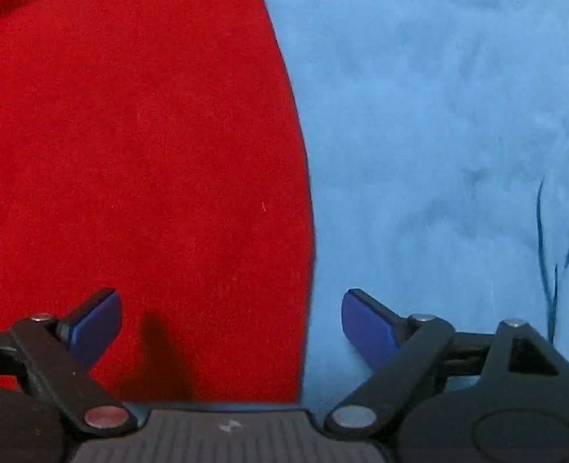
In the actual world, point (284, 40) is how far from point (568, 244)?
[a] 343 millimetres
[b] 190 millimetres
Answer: b
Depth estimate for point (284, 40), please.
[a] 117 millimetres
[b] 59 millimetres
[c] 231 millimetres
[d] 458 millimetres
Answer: c
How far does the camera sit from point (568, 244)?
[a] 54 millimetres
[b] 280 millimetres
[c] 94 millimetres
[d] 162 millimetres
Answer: d
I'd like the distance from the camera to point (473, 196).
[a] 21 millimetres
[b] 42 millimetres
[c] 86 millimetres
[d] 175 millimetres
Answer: d
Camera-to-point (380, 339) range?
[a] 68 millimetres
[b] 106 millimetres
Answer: b
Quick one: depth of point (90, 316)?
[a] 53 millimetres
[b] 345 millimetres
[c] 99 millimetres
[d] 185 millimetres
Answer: c
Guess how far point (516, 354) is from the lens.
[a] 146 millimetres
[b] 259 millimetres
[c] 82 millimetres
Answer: c
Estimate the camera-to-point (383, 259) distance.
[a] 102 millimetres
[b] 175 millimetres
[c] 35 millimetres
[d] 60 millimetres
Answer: b
